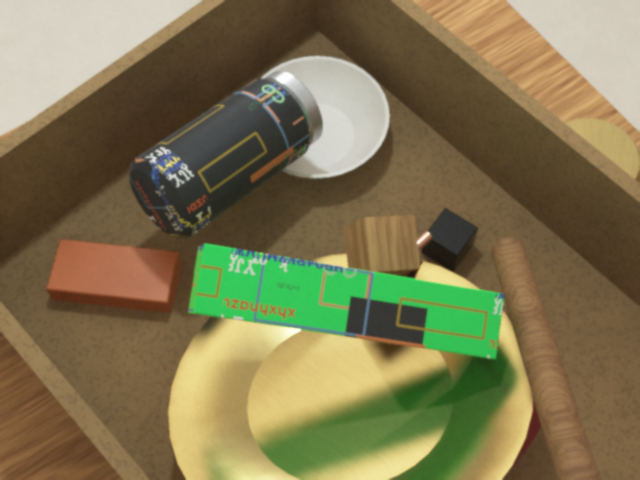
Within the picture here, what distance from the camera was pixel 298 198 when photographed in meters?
0.829

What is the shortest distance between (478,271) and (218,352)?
22.5 cm

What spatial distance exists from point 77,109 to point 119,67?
46 millimetres

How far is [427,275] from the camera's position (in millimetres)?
740

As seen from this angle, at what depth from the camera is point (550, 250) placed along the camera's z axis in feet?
2.635

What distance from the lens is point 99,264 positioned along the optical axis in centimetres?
77.8

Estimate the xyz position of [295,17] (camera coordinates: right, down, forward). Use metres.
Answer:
(-0.022, -0.198, 0.870)

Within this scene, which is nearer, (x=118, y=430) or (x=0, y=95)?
(x=118, y=430)

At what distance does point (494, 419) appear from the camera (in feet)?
2.119

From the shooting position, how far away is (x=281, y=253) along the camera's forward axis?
31.71 inches

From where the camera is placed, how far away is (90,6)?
6.831ft

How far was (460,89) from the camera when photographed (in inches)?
30.69

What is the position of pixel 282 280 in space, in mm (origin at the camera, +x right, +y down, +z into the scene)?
(-24, 26, 621)

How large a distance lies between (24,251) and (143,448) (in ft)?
0.657

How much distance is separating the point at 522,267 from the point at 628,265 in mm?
107

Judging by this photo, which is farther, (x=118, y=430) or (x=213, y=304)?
(x=118, y=430)

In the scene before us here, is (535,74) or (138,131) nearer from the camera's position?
(138,131)
